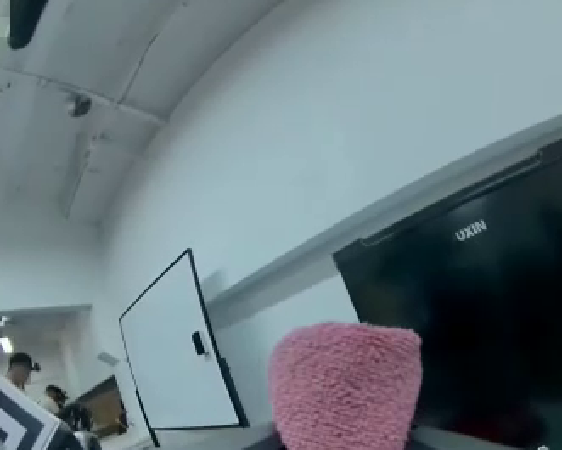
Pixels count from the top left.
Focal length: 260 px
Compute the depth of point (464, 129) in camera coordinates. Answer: about 69.4 centimetres
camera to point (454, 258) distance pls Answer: about 27.5 centimetres
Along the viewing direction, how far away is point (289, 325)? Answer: about 115.9 centimetres
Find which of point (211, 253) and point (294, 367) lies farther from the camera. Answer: point (211, 253)
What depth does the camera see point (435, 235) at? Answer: about 29.5 centimetres
